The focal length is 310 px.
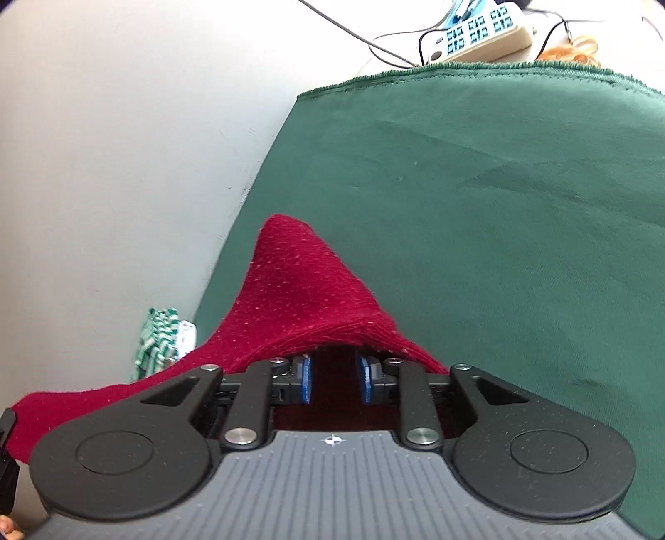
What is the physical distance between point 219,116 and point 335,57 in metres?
0.232

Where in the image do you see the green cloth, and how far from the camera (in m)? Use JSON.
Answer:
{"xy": [477, 207], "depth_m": 0.145}

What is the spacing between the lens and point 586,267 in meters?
0.092

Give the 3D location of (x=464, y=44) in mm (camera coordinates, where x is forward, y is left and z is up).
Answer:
(345, -197, 342)

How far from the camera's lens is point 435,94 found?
7.63 inches

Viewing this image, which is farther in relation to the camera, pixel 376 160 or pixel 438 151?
pixel 376 160

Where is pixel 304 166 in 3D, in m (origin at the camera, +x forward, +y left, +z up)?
(0.347, 0.031, 0.123)

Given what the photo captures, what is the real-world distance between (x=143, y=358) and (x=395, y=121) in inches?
19.08

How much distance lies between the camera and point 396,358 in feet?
0.344

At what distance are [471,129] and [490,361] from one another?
130 millimetres

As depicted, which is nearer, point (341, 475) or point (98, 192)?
point (341, 475)

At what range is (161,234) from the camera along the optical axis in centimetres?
49.8

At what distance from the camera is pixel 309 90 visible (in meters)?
0.449

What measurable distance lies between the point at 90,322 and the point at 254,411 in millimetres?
648

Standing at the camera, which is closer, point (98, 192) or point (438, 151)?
point (438, 151)

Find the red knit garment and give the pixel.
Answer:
[299, 299]

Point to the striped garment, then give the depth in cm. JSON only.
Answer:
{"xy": [159, 342], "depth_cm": 41.9}

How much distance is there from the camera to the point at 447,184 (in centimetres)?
16.6

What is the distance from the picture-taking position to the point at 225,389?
0.274 feet

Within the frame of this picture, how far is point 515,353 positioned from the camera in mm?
108
